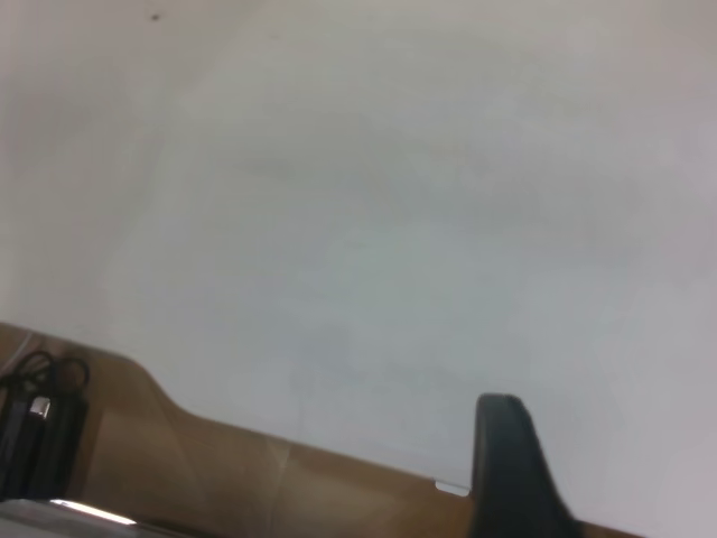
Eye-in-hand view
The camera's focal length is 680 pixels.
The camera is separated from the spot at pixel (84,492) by 1260 millimetres.
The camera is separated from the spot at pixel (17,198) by 475 millimetres.
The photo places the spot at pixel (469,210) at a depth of 471 millimetres.
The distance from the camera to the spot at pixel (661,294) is 453 millimetres.
